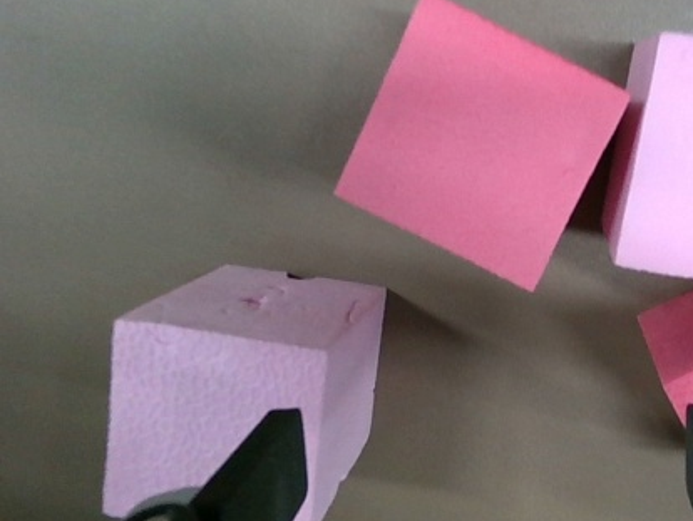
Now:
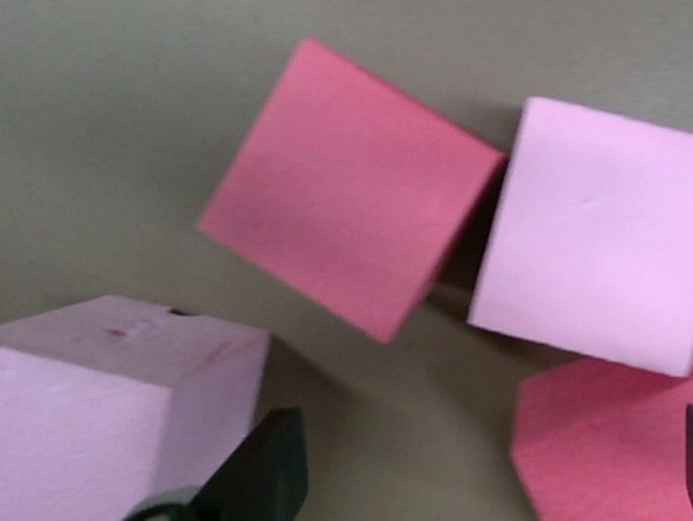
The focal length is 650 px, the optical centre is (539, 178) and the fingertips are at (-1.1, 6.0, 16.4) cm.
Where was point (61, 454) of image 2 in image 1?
[231, 419]
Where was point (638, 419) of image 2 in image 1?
out of view
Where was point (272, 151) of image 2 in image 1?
[401, 110]
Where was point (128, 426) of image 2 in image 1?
[290, 389]
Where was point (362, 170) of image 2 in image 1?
[494, 121]
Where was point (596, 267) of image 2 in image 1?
out of view
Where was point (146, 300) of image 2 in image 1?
[262, 267]
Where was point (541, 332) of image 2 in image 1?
[686, 267]
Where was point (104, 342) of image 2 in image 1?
[246, 311]
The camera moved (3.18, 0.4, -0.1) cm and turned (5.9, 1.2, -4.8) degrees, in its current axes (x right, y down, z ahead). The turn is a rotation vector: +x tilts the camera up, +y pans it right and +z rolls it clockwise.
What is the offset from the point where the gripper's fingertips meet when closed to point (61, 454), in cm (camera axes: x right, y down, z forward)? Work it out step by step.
Same point in image 1: (231, 419)
Lens distortion: small
With the camera's turn undone = (231, 419) rotated by (-5.9, -1.2, 4.8) degrees = (177, 472)
Parallax in x = 177 - 61 = 116 px
Pixels from centre = 177 - 539 = -362 px
Depth = (focal length * move right - pixels from centre * move ahead) / parallax = (650 * 3.18 - (-362) * (-0.1)) / 116 = (2067 - 36.2) / 116 = 2030.8 / 116 = 17.5 cm
Right of the camera = (x - centre x) * depth / focal length = (61 - 539) * 17.5 / 650 = -12.9 cm
Down from the camera = (y - centre y) * depth / focal length = (454 - 178) * 17.5 / 650 = 7.4 cm
From the fingertips = (right, down, depth) - fingertips = (-12.9, 7.4, 17.5) - (-1.1, 6.0, 16.4) = (-11.8, 1.4, 1.1) cm
Would the fingertips close on that exact spot? no
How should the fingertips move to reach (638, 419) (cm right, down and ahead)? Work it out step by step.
Same point in image 1: out of view, so can't triangulate
Estimated depth ~ 16.8 cm
Right of the camera = (x - centre x) * depth / focal length = (638 - 539) * 16.8 / 650 = 2.6 cm
Down from the camera = (y - centre y) * depth / focal length = (419 - 178) * 16.8 / 650 = 6.2 cm
From the fingertips = (right, down, depth) - fingertips = (2.6, 6.2, 16.8) - (-1.1, 6.0, 16.4) = (3.7, 0.2, 0.4) cm
Would the fingertips close on that exact spot? maybe
